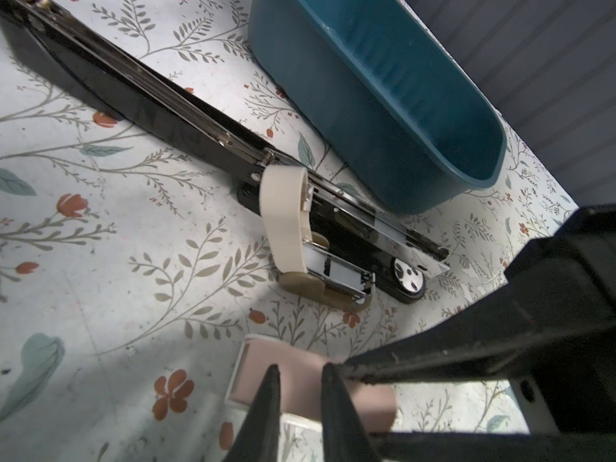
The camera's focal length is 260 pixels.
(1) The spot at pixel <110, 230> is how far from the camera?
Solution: It's roughly 12.3 cm from the lens.
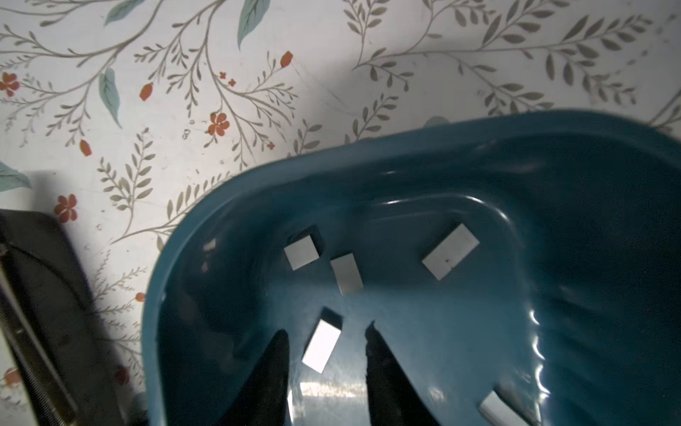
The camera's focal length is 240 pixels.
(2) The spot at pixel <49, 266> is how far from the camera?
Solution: It's roughly 13.2 cm from the lens.
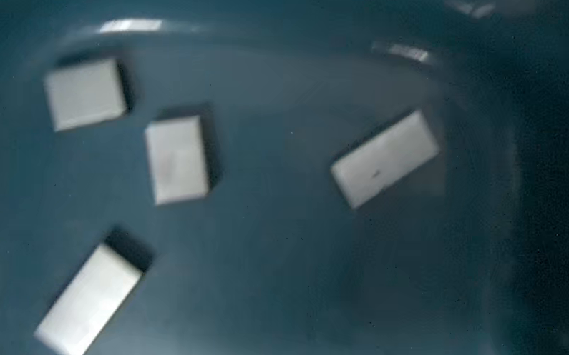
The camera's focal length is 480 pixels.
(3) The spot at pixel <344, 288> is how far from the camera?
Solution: It's roughly 12.8 cm from the lens.
